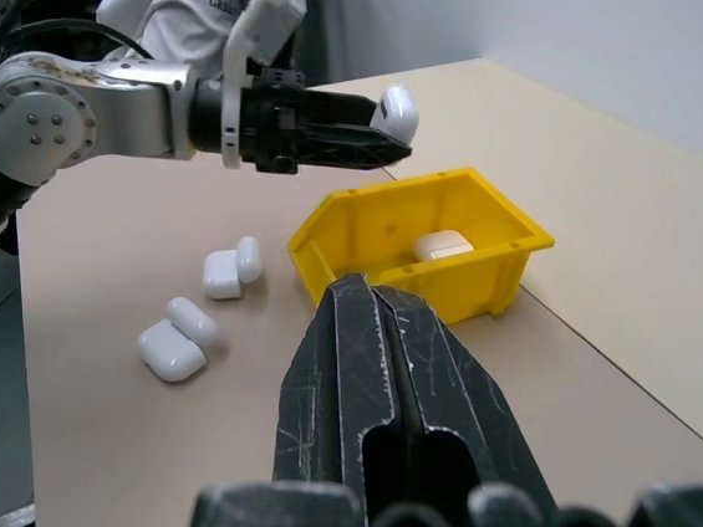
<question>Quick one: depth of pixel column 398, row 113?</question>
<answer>approximately 31 centimetres</answer>
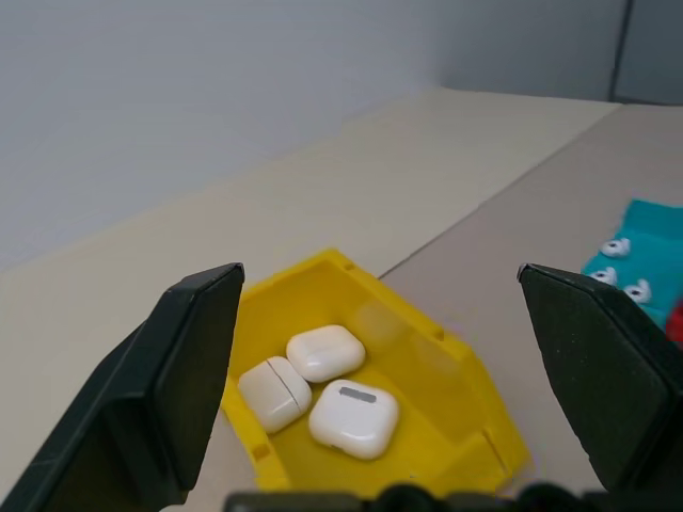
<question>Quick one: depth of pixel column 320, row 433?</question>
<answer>approximately 23 centimetres</answer>
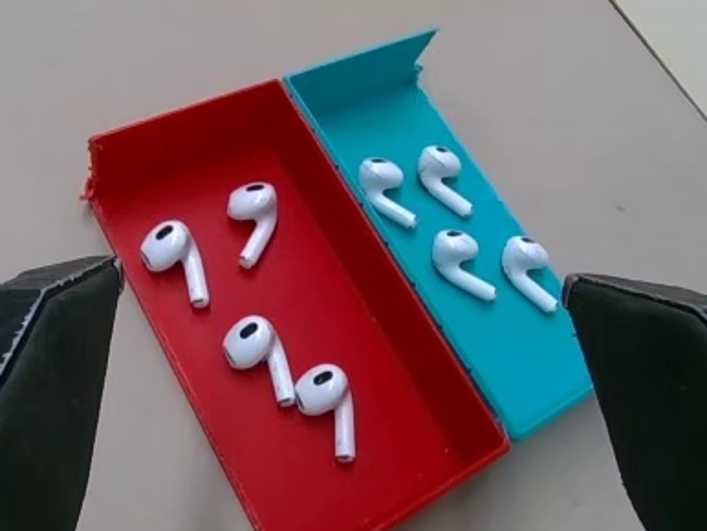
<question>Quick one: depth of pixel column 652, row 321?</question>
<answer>approximately 9 centimetres</answer>
